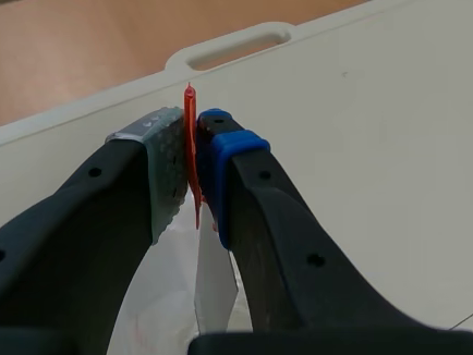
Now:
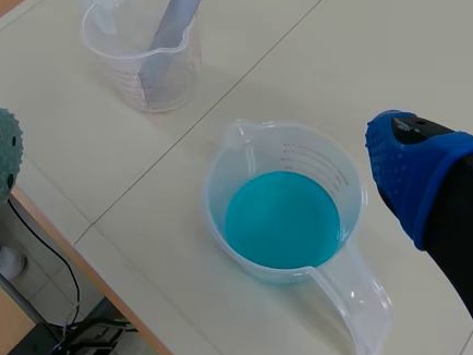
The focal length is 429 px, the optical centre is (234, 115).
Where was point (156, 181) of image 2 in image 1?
out of view
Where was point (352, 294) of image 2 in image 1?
out of view
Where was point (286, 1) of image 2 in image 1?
[454, 265]
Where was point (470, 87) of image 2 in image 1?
out of view
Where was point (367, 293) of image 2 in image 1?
out of view
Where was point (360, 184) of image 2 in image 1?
out of view
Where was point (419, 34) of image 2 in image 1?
out of view
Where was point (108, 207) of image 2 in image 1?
out of view
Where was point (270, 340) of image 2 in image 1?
out of view
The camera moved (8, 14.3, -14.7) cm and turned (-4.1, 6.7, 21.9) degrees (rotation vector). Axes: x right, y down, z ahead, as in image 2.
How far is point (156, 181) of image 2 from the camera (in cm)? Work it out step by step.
Same point in image 1: out of view, so can't triangulate
Depth ~ 35.3 cm
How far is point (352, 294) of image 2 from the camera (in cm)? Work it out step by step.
Same point in image 1: out of view, so can't triangulate
Depth ~ 24.6 cm
